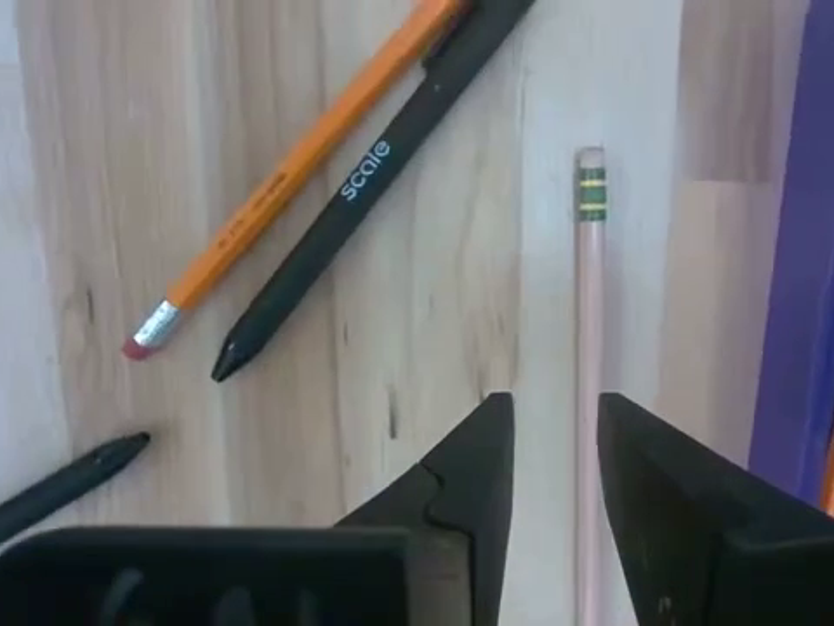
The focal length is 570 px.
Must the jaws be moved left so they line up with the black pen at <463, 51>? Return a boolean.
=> true
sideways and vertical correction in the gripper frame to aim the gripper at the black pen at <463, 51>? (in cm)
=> To line the gripper up with the black pen at <463, 51> in its own frame, it should move 2.1 centimetres to the left and 6.9 centimetres up.
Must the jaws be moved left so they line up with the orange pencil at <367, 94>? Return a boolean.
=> true
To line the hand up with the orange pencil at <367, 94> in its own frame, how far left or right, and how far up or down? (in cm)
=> Move 4.6 centimetres to the left and 5.8 centimetres up.
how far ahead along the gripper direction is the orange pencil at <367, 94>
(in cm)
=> 6.4 centimetres from the fingertips.
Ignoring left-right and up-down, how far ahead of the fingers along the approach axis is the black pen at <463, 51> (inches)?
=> The black pen at <463, 51> is 2.6 inches ahead.
